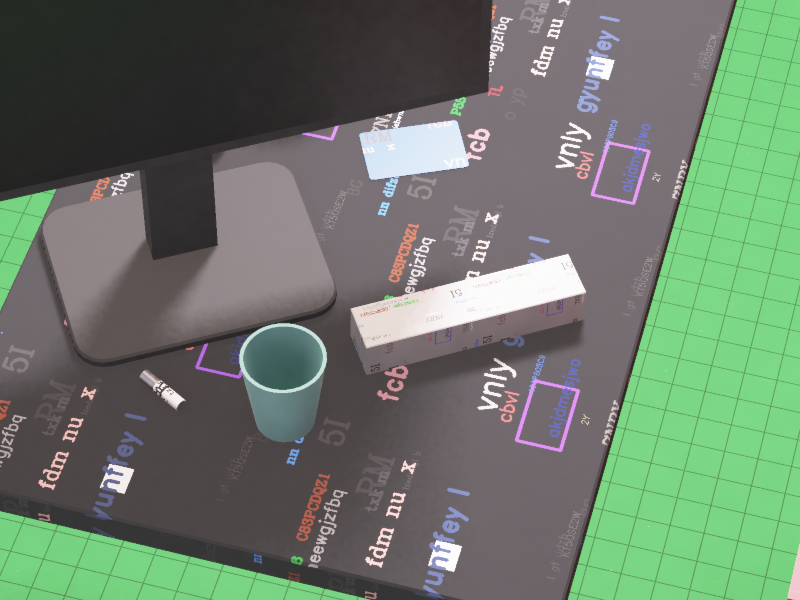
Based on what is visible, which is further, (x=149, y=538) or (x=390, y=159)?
(x=390, y=159)

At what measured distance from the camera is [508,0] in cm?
256.7

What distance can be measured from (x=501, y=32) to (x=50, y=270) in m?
0.467

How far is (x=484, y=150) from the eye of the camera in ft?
8.055

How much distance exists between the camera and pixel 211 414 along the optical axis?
227.9 cm

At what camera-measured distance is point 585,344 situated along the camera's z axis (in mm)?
2326

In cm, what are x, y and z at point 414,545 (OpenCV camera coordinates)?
(1.1, 18.9, 220.4)

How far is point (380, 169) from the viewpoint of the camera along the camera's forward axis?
2.440 meters

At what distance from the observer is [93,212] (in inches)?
94.31

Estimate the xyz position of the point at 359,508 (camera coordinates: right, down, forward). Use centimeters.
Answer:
(-3.1, 16.2, 222.5)

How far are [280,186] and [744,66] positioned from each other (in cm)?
148.1

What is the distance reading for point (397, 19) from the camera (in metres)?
2.215

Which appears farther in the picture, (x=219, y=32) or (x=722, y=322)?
(x=722, y=322)

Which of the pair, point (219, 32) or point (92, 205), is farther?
point (92, 205)

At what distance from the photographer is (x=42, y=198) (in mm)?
3621

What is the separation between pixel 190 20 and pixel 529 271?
368mm

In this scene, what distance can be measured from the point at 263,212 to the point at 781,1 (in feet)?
5.291
